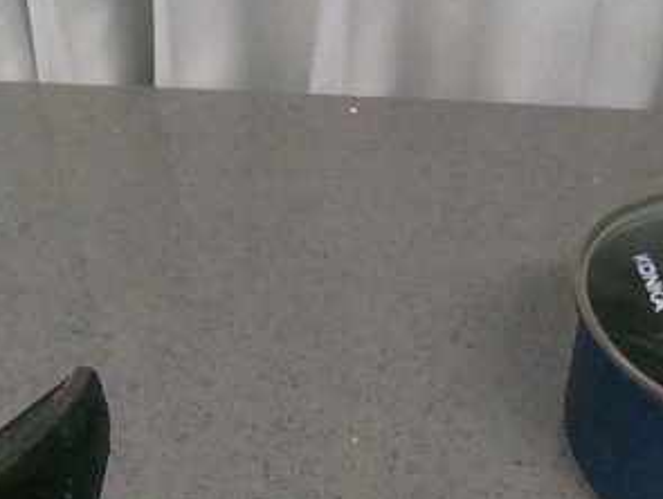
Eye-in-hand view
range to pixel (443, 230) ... 56.7 centimeters.
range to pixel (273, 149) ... 66.4 centimeters.
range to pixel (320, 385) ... 44.7 centimeters.
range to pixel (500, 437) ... 41.6 centimeters.
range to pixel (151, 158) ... 65.5 centimeters.
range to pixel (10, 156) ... 66.0 centimeters.
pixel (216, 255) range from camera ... 54.6 centimeters.
